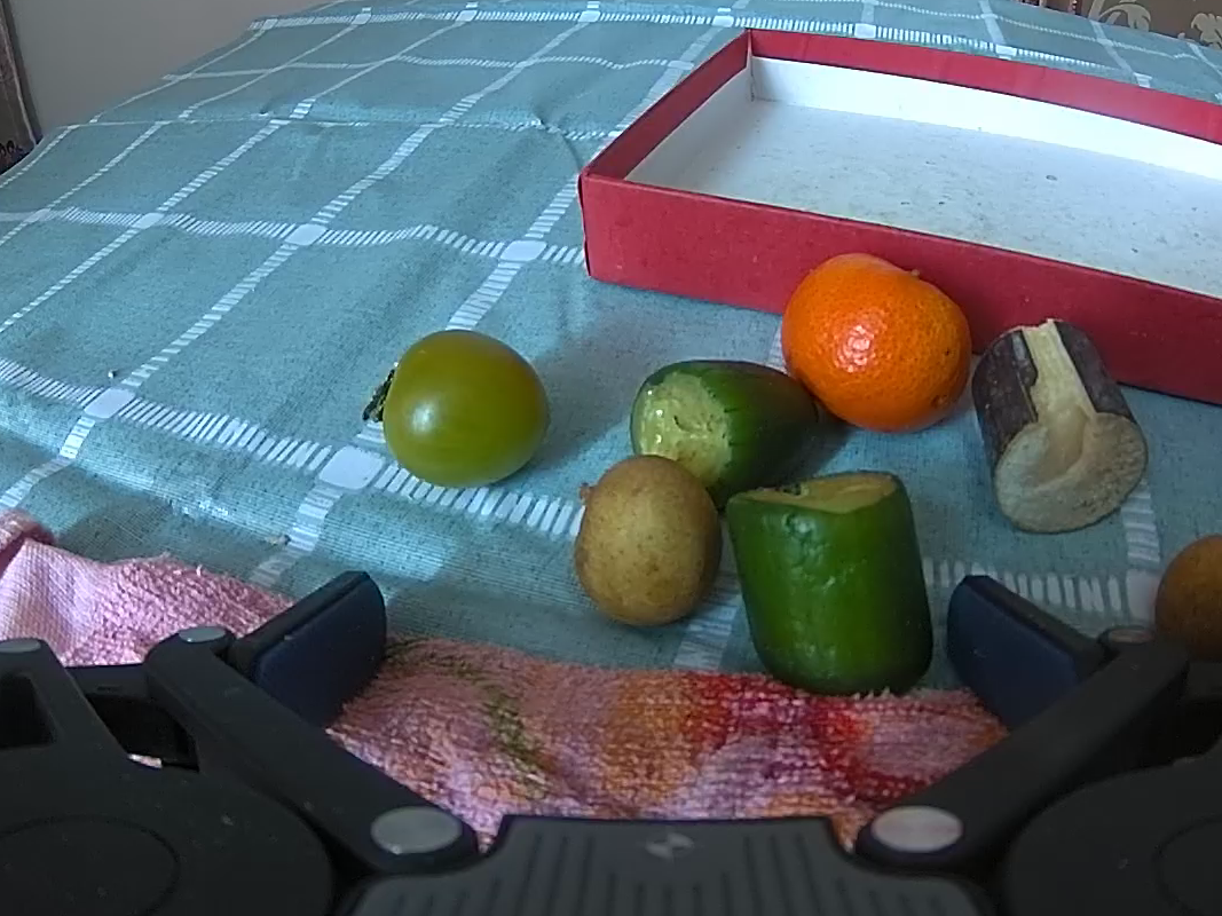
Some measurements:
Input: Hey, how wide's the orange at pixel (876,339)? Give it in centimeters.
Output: About 4.4 cm.
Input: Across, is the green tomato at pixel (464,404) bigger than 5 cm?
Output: No.
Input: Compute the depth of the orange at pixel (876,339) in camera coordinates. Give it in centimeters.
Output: About 17.4 cm.
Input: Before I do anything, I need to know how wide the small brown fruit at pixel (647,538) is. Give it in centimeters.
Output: About 2.5 cm.
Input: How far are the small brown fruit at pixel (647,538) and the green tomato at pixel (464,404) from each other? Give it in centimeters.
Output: About 5.2 cm.
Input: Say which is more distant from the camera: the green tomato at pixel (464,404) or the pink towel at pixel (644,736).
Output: The green tomato.
